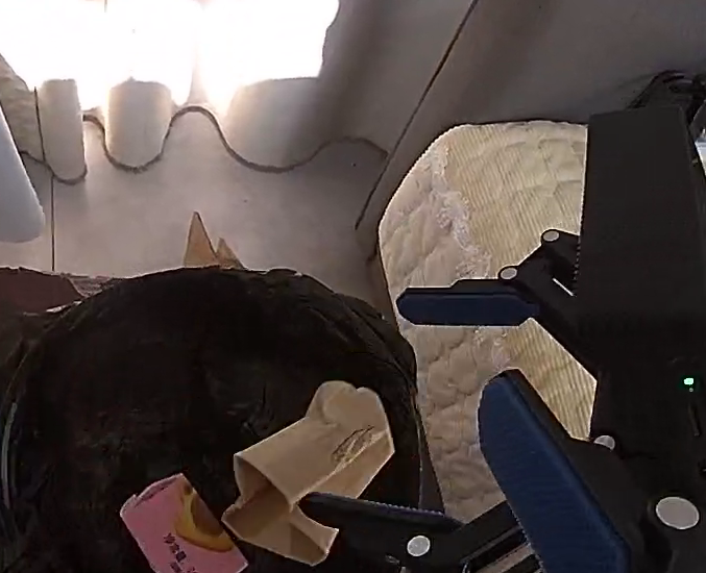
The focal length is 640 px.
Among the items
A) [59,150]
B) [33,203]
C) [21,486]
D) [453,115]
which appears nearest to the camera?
[21,486]

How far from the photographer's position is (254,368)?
1.569ft

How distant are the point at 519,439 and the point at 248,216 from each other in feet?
2.994

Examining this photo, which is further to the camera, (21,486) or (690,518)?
(21,486)

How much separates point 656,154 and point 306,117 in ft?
2.804

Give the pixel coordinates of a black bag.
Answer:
(122, 438)

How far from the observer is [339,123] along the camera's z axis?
1052 mm

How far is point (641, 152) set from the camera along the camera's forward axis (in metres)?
0.151

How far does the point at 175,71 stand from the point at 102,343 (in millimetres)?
620

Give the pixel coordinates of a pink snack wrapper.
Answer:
(185, 537)

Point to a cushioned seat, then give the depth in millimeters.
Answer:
[487,188], 642 millimeters

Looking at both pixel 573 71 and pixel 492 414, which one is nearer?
pixel 492 414

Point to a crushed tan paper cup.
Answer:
(310,474)

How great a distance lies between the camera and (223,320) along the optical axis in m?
0.424

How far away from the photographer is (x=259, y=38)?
0.835 m

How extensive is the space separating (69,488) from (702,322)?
0.341 metres

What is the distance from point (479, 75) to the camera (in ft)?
2.121

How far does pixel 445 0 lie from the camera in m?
0.848

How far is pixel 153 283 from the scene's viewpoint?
0.367 meters

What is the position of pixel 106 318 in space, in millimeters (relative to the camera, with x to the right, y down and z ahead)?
(-145, 21, 364)

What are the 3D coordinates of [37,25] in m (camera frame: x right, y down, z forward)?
(-0.382, -0.319, 0.674)
